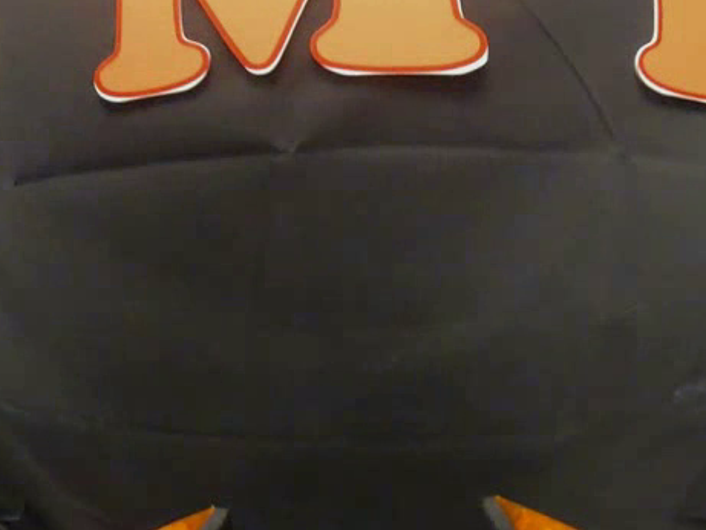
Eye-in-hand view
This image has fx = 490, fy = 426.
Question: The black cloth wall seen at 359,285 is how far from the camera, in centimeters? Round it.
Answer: 48 centimeters

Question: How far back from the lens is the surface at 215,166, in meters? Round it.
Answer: 0.45 meters

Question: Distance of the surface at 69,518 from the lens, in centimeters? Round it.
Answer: 65 centimeters

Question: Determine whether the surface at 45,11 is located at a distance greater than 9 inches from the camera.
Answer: yes

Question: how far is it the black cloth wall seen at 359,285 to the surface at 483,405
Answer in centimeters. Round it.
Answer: 21 centimeters

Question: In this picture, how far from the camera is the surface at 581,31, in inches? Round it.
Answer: 15 inches

